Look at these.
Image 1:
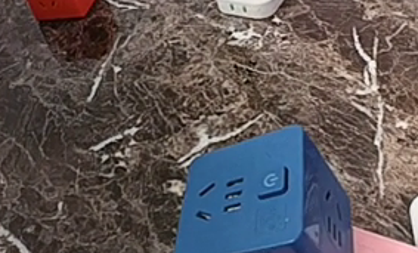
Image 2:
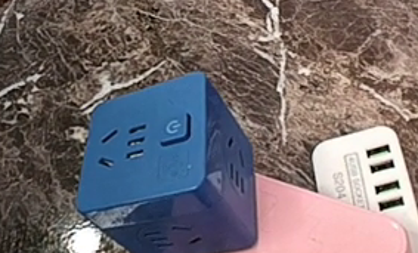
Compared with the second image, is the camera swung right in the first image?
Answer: no
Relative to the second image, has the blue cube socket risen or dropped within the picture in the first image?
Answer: dropped
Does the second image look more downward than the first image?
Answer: yes
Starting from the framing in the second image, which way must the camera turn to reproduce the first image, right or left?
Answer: left
